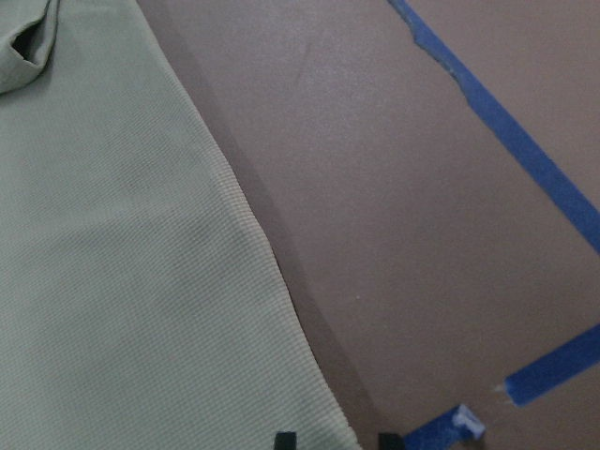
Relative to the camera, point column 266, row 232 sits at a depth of 7.6 in.
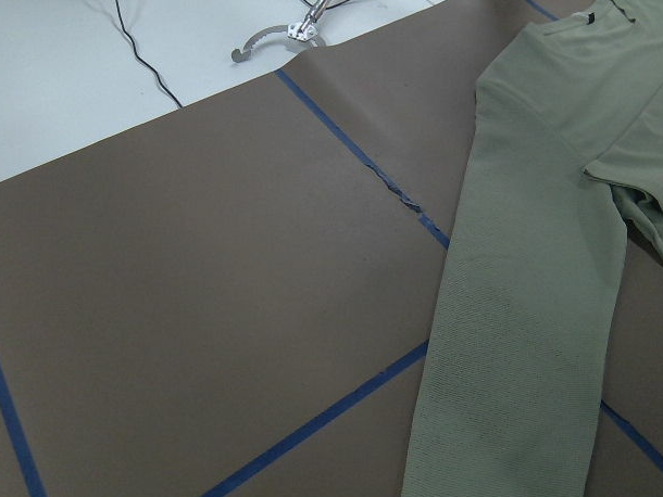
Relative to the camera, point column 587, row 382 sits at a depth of 17.1 in.
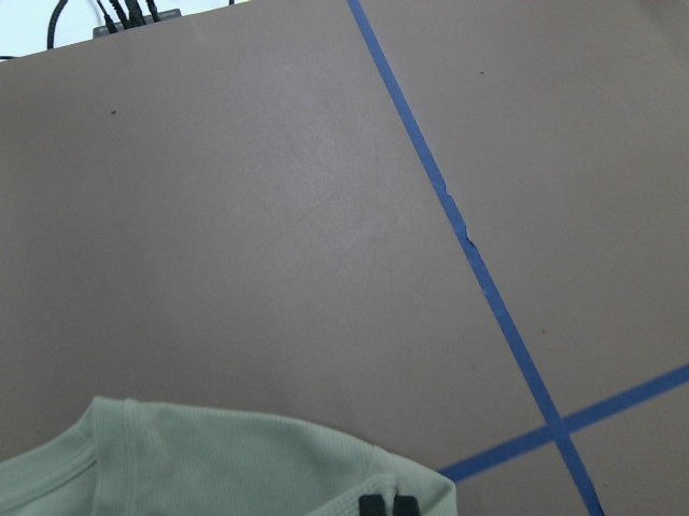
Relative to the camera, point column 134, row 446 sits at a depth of 11.6 in.
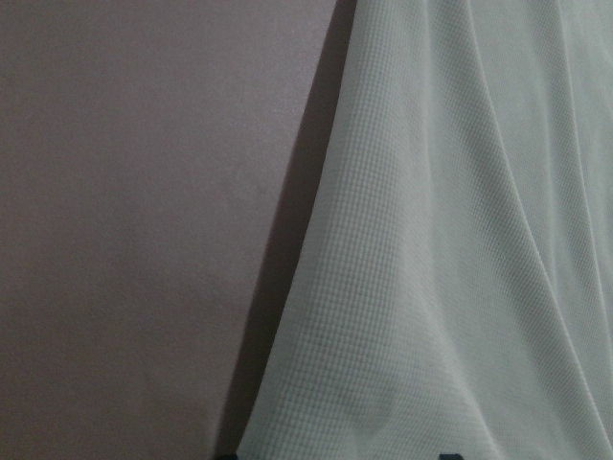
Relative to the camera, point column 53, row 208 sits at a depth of 5.2 in.
